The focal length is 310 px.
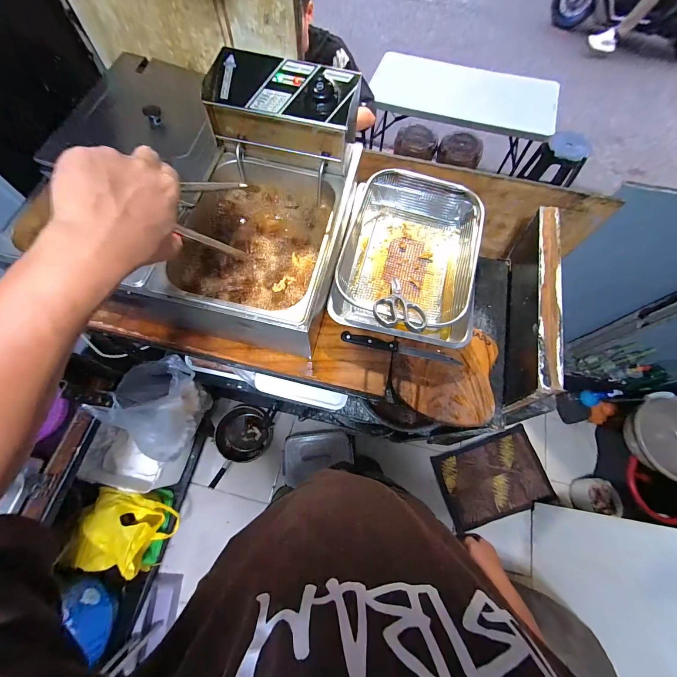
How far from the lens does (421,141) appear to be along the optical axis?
2.429 meters

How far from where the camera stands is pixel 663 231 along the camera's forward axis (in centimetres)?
99.5

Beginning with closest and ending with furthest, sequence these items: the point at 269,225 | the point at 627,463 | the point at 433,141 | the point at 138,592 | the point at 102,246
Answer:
the point at 102,246 → the point at 269,225 → the point at 138,592 → the point at 627,463 → the point at 433,141

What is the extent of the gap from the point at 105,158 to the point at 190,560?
1476 mm

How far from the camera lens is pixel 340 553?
312mm

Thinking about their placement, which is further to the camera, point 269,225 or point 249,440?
point 249,440

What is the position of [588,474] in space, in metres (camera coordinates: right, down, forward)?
(1.152, 0.625, 1.408)

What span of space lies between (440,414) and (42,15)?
108.7 centimetres

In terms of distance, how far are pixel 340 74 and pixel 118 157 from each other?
0.429 m

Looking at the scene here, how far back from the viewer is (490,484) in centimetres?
141.1

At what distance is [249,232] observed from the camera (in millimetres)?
592

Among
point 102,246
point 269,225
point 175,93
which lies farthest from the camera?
point 175,93

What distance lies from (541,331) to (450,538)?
14.21 inches

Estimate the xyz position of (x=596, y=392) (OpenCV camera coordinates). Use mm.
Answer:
(1200, 252, 1422)

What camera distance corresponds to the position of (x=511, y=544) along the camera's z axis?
1.368m

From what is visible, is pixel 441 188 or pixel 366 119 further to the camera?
pixel 366 119

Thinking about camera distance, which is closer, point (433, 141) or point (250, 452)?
point (250, 452)

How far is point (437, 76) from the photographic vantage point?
2.124 metres

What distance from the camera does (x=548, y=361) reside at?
1.659 feet

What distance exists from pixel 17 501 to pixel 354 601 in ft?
2.402

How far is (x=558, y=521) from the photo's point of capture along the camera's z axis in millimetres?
1209

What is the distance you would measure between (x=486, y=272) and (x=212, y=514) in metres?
1.410

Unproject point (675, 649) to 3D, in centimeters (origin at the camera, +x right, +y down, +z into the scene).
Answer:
(83.8, 77.4, 75.9)
